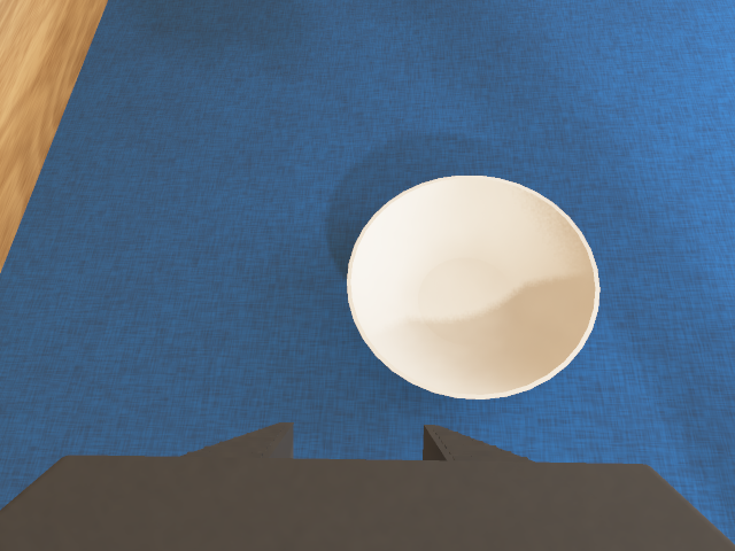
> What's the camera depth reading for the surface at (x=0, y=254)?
594 mm
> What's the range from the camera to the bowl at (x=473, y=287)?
419 mm
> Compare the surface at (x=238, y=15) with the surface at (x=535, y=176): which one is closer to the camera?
the surface at (x=535, y=176)
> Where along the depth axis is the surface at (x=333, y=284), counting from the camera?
438 mm
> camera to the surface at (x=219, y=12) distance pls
611 mm
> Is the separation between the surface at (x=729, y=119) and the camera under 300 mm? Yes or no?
no
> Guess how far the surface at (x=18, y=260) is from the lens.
484 mm
